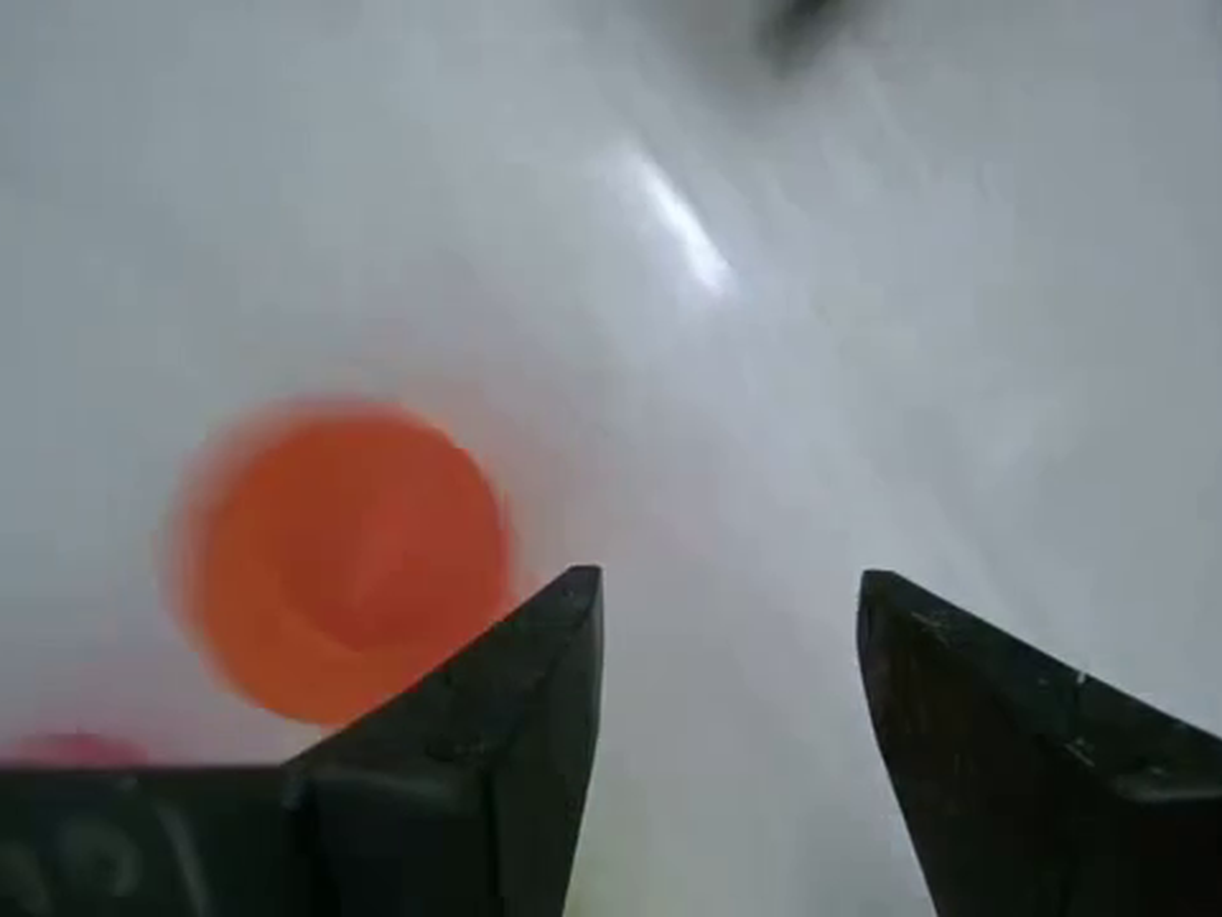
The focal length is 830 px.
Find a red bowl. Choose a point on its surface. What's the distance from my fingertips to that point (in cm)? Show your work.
Where the fingertips would meet: at (733, 604), depth ≈ 10.9 cm
Red bowl: at (342, 561), depth ≈ 34.9 cm
Ahead = object depth - fingertip depth = 34.9 - 10.9 = 24.0 cm
Right of the fingertips ≈ -14.2 cm
Down from the fingertips ≈ 2.3 cm
Total distance = √(ahead² + right² + down²) = √(24.0² + (-14.2)² + 2.3²) = 28.0 cm
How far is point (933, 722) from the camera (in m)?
0.081
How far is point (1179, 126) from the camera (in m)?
0.370
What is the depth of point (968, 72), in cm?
36.0
